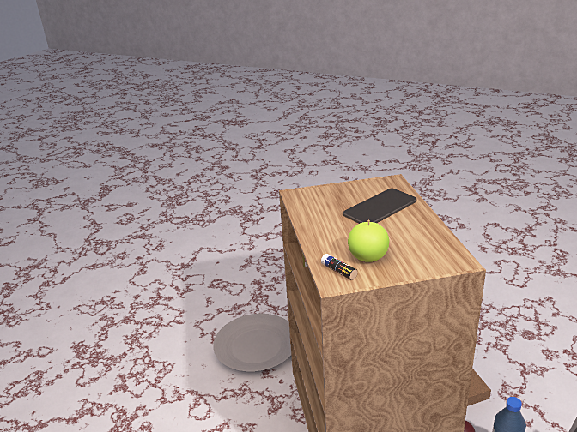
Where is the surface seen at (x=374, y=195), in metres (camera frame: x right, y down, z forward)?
(0.191, -0.046, 1.222)

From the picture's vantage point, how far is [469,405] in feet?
4.60

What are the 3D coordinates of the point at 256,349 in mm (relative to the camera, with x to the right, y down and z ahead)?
(-93, 390, 1632)

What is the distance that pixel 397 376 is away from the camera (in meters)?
1.03

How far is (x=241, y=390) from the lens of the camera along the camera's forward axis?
59.16 inches

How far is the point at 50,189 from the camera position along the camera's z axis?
2.68 m

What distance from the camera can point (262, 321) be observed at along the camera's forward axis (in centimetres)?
172.4

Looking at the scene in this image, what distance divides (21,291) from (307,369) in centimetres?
115.3

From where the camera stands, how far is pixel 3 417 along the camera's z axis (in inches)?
58.19

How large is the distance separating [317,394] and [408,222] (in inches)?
18.39

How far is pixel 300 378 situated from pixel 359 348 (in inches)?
22.84

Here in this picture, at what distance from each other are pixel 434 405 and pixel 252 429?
50.4 centimetres

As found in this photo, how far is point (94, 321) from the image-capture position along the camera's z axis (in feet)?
5.90

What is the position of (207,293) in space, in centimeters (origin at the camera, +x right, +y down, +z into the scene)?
(-27.3, 26.2, 189.1)

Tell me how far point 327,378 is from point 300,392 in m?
0.50

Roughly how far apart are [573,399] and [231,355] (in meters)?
0.92

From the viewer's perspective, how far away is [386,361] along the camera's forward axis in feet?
3.31

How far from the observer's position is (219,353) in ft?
5.26
